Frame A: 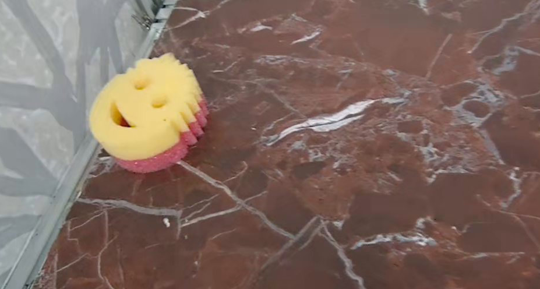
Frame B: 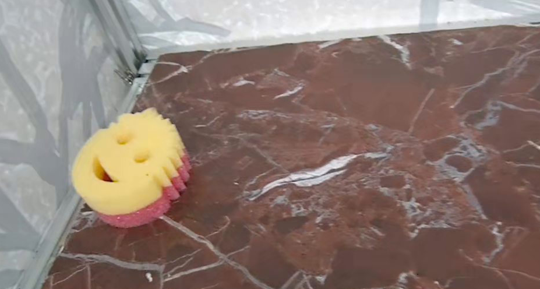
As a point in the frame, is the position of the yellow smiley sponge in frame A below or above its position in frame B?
above
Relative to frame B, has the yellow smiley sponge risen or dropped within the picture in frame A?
risen
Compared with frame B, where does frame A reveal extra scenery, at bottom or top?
bottom
